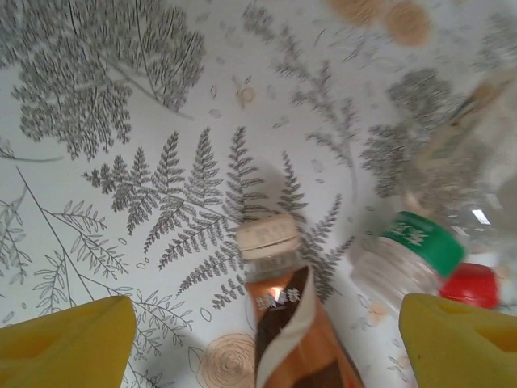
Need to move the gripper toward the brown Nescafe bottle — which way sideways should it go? right
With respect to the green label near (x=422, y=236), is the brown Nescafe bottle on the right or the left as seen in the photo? left
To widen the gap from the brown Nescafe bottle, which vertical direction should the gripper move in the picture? up
